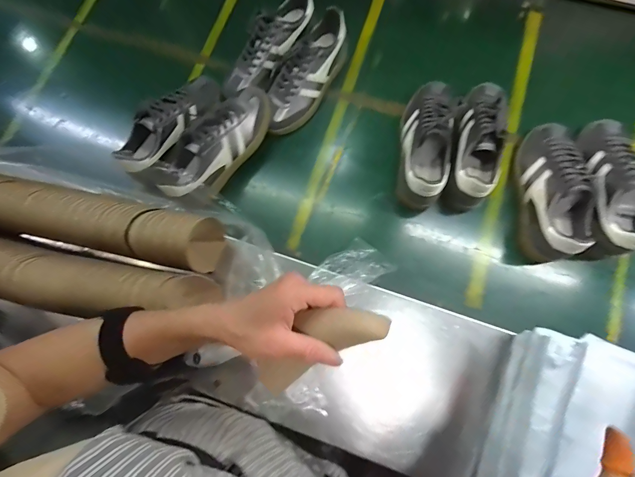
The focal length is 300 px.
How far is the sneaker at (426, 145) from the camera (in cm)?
56.6
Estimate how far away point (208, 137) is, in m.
0.52
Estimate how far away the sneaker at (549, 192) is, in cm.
53.8
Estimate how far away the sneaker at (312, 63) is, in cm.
60.7
